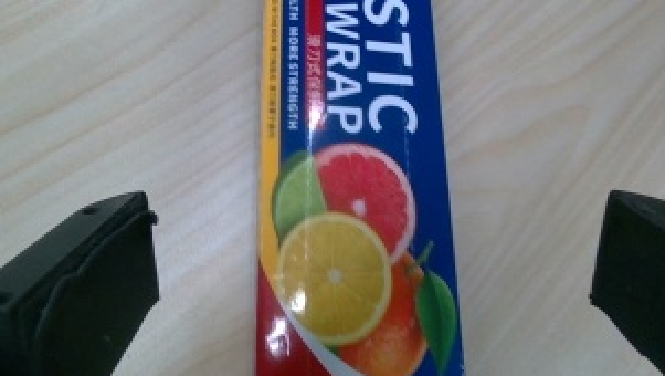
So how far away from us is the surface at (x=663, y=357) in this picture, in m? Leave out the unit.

0.080

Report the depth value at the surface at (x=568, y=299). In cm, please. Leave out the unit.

18.6

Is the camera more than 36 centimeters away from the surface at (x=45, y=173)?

No.

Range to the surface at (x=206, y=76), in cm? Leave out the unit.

18.4

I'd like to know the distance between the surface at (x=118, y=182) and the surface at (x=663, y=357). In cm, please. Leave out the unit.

16.0

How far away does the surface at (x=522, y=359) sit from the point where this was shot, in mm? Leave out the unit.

176

